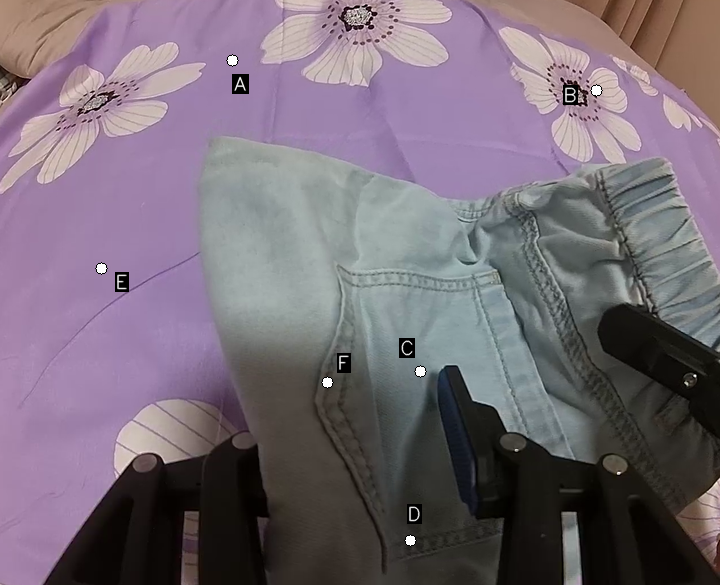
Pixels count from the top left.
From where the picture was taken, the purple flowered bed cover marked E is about 159 mm away.
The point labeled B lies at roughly 331 mm from the camera.
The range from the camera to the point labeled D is 91 mm.
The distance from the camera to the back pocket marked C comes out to 118 mm.
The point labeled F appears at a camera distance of 89 mm.
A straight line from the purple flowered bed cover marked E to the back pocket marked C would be 178 mm long.
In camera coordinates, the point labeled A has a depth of 304 mm.
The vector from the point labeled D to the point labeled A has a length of 425 mm.
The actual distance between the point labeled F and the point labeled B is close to 501 mm.
